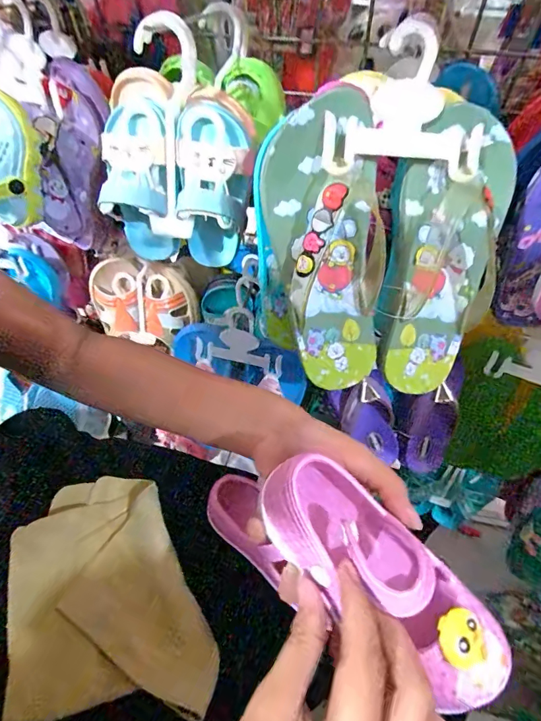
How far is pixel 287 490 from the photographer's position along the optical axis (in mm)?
213

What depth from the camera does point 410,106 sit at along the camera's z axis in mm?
265

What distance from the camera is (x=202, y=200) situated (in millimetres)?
341

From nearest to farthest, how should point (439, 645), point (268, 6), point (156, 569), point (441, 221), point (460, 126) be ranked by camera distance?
point (439, 645) → point (460, 126) → point (441, 221) → point (156, 569) → point (268, 6)

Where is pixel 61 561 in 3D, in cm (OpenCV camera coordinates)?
(-17.1, 16.5, 32.8)

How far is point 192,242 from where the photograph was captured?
0.386 m

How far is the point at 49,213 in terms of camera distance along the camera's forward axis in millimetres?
454

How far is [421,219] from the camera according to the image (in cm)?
30.4

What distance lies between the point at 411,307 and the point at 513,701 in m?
0.886

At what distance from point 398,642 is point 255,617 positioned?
23.6cm

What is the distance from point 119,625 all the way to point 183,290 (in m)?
0.414

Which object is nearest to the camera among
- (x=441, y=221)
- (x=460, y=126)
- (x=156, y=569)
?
(x=460, y=126)

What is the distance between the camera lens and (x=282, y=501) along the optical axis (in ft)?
0.713

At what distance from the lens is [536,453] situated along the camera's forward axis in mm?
564

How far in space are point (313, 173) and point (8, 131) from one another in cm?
28.5

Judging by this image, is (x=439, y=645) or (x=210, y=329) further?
(x=210, y=329)

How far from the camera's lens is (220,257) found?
0.402 meters

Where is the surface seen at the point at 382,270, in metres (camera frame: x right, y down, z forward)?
(0.087, -0.070, 0.311)

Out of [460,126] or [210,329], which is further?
[210,329]

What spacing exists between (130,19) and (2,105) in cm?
19.7

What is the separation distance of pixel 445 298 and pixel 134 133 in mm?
297

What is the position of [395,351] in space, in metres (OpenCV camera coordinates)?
(0.103, -0.007, 0.327)
